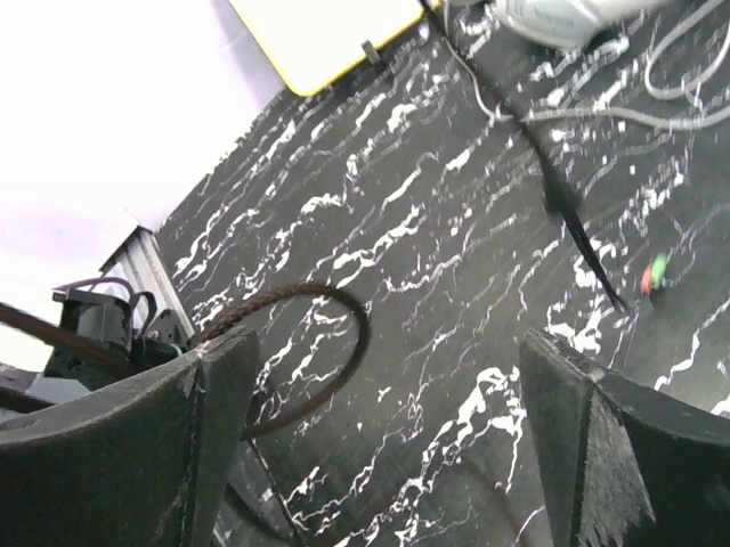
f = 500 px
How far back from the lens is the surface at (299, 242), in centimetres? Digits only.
59
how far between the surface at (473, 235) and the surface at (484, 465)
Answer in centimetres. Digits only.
20
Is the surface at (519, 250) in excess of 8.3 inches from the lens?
Yes.
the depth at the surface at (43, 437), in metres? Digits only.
0.07
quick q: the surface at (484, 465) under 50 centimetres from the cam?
Yes.
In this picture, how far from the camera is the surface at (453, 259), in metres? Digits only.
0.45
